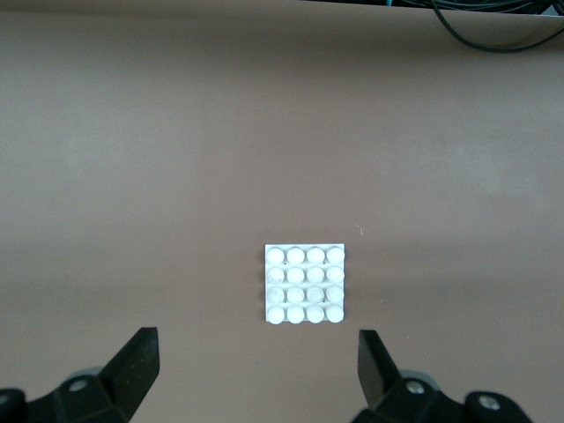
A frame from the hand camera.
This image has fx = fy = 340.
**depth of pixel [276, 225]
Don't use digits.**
Fifty-five centimetres.

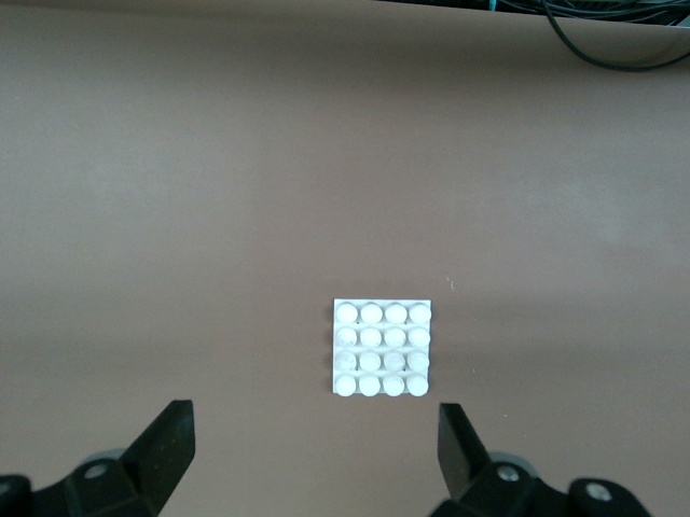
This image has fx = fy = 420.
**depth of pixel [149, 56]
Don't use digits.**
Fifty-two centimetres.

